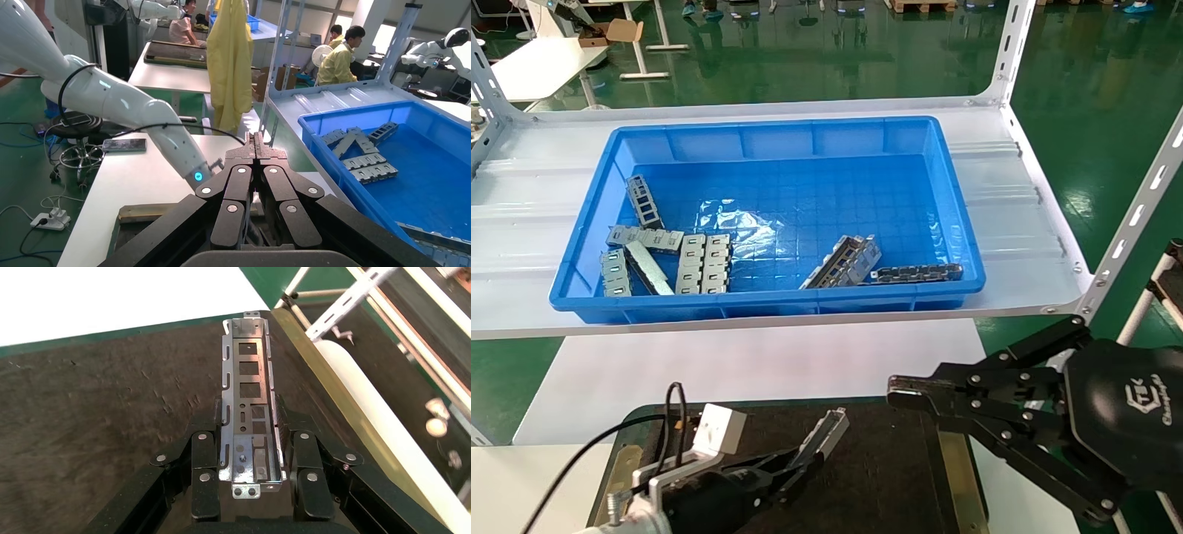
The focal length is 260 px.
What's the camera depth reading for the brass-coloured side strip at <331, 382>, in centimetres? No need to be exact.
39
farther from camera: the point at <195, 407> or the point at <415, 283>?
point at <415, 283>
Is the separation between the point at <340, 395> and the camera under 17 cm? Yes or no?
no
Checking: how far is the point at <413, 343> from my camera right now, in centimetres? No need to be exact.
80
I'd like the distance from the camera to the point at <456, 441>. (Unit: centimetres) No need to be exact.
122
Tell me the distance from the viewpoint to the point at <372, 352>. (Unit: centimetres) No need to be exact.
133
